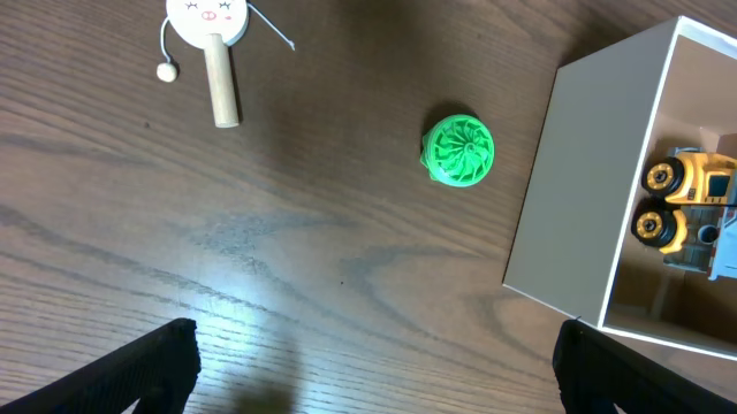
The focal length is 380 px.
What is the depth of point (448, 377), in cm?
30.2
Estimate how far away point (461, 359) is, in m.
0.304
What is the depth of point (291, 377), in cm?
27.6
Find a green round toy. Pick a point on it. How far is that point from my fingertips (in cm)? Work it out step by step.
Where the fingertips would meet: pixel (368, 340), depth ≈ 9.5 cm
Green round toy: pixel (456, 159), depth ≈ 26.4 cm
Forward = object depth - fingertip depth = 26.4 - 9.5 = 16.9 cm
Right of the fingertips ≈ 6.1 cm
Down from the fingertips ≈ -6.8 cm
Distance = √(forward² + right² + down²) = √(16.9² + 6.1² + (-6.8)²) = 19.2 cm
